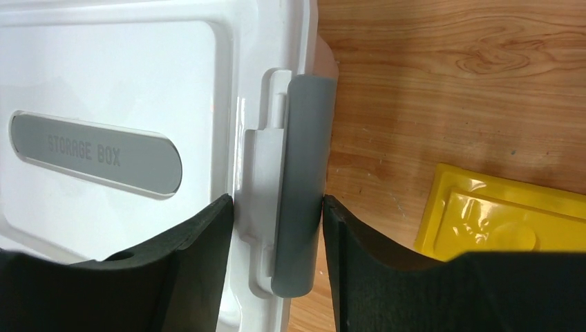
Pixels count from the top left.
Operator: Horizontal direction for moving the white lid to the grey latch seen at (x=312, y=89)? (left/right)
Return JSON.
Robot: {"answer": "right"}
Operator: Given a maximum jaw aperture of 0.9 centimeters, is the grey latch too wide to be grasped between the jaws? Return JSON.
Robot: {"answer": true}
